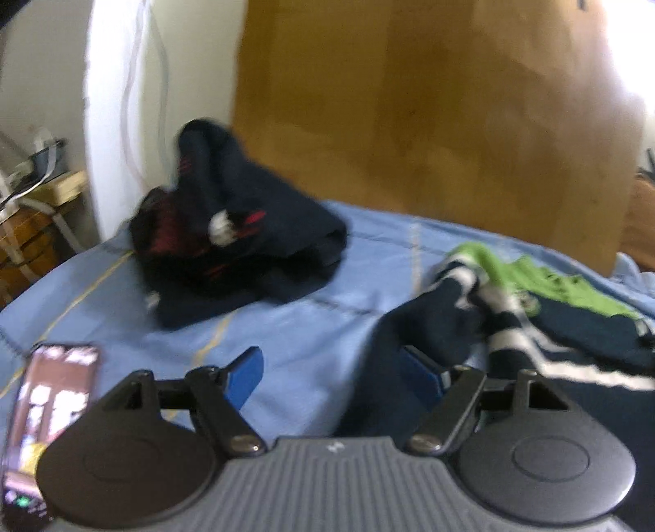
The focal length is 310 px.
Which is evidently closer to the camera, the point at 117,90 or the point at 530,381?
the point at 530,381

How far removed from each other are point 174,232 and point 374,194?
1.053 feet

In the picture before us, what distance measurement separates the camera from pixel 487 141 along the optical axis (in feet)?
1.284

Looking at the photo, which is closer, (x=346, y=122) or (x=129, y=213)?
(x=346, y=122)

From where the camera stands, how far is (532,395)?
0.255 ft

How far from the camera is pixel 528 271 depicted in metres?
0.361

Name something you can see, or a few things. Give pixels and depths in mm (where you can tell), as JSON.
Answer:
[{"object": "phone", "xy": [44, 421]}, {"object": "cluttered side table", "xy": [37, 204]}, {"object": "wooden board", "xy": [430, 102], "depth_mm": 374}, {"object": "blue bedsheet", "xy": [310, 327], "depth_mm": 246}]

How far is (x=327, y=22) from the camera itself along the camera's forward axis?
321 mm

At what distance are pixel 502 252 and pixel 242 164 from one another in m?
0.395

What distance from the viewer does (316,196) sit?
460 millimetres

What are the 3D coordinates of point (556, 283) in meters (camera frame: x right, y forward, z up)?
(0.307, 0.340, -0.003)

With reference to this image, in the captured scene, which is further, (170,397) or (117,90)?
(117,90)

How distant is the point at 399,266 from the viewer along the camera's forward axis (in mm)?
345

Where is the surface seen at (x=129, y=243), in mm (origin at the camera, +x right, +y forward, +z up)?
(-239, 295, 44)

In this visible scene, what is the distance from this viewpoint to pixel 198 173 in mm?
211

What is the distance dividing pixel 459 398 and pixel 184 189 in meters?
0.230

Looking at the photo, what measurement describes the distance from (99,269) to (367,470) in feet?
1.095

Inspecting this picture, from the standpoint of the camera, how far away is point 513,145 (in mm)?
386
